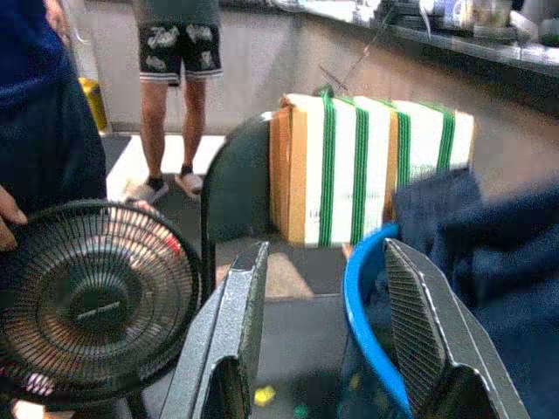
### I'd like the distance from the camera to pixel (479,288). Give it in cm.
26.7 centimetres.

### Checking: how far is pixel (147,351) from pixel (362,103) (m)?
0.526 metres.

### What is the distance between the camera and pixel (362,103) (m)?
0.431 metres.

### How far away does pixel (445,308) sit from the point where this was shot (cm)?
7.6 centimetres.

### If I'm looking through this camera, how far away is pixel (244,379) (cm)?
7.1 centimetres.

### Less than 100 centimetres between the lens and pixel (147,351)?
Yes.

